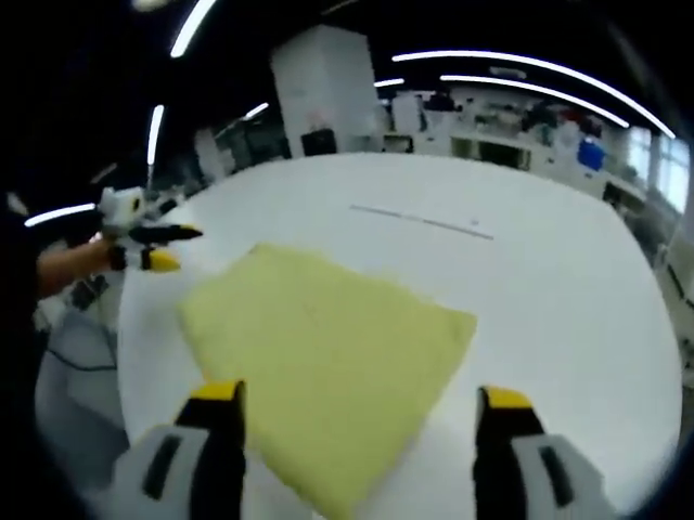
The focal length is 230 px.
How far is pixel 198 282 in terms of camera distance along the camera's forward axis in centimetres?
34.7

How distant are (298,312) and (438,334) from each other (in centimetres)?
15.0

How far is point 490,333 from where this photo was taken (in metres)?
0.190

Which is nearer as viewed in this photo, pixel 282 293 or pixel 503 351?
pixel 503 351

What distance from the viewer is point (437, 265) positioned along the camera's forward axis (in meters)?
0.281

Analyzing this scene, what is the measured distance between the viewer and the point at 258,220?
0.516 m

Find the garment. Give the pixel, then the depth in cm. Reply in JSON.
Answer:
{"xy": [325, 341], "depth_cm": 21.2}

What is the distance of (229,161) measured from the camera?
4472mm

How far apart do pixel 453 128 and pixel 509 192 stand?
1.945 metres

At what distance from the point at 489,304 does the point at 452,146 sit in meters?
2.252

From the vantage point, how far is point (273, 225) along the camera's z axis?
0.466 meters

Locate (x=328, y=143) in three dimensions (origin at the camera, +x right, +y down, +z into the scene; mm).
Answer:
(-341, -1645, 2350)

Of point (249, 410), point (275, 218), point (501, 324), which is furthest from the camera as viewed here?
point (275, 218)

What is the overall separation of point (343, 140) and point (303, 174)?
2.092 meters

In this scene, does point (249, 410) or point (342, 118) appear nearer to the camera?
point (249, 410)

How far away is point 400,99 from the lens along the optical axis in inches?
69.17

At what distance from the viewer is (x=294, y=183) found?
2.448 feet

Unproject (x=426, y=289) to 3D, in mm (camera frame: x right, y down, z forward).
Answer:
(80, 10, 251)

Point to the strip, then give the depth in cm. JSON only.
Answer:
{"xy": [422, 220], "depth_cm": 38.2}
